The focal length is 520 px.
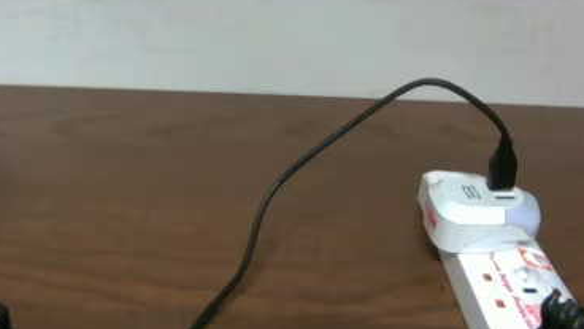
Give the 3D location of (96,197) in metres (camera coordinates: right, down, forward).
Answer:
(-0.163, 0.028, 0.418)

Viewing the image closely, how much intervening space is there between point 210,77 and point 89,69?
0.144m

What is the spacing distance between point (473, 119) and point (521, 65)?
9.4 centimetres

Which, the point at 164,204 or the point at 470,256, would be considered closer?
the point at 470,256

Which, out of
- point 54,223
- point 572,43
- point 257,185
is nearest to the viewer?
point 54,223

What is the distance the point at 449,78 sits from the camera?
2.021 feet

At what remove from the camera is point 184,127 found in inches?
21.07

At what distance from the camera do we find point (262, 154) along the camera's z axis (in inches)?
19.48

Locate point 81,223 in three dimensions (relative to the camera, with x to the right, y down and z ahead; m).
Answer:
(-0.163, 0.045, 0.390)

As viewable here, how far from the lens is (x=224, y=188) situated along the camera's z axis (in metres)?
0.441

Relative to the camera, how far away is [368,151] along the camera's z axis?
0.506 m

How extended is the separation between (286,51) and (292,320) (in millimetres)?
361

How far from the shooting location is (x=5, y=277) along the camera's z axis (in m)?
0.334

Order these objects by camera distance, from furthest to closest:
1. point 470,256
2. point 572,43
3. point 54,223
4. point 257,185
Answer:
point 572,43 > point 257,185 > point 54,223 > point 470,256

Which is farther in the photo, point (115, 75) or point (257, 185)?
point (115, 75)

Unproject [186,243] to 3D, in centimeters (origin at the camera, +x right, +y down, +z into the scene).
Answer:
(-7.8, 5.8, 37.4)

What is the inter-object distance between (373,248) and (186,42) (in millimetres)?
344

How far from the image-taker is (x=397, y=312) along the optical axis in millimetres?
325

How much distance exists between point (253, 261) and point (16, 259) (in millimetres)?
166

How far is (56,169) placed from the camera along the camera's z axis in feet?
1.494

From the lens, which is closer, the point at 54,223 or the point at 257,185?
the point at 54,223

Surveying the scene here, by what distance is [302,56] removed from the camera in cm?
60.1

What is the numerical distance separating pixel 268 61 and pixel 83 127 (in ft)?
0.723
